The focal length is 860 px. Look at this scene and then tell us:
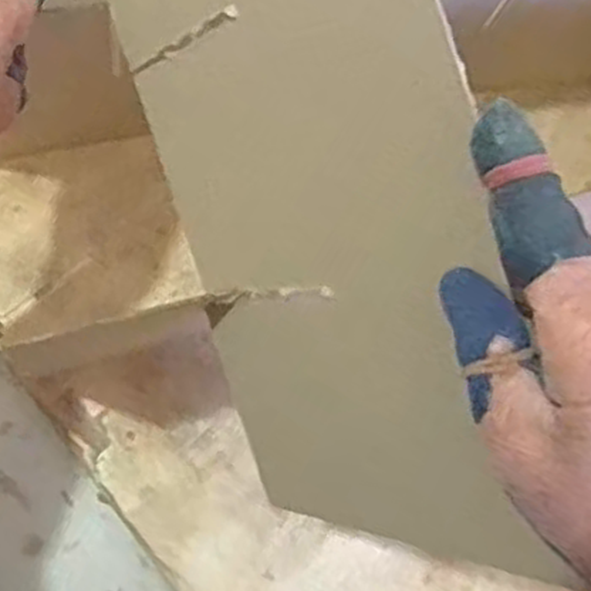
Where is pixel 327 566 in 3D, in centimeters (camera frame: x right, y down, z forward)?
(1.5, 15.5, 53.0)

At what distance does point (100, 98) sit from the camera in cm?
52.8

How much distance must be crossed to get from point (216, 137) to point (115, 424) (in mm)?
186

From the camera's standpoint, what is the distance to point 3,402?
53.2 centimetres

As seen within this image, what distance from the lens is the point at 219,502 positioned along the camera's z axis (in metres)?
0.528

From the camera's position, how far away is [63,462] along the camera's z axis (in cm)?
52.9

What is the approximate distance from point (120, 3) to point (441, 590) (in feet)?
1.274

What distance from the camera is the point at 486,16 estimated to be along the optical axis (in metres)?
0.506

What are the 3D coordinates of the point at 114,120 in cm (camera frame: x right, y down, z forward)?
(-11.6, -11.2, 53.5)

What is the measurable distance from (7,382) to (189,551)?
0.151 metres

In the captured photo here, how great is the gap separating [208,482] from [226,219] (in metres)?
0.159

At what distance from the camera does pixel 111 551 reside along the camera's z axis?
524 mm

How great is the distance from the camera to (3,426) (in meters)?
0.528

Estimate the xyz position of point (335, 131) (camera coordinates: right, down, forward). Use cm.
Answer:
(2.3, -9.9, 52.2)

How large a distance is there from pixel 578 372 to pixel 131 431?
0.339 m

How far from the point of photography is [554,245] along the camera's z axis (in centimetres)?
24.2

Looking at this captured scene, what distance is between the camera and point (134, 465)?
521mm
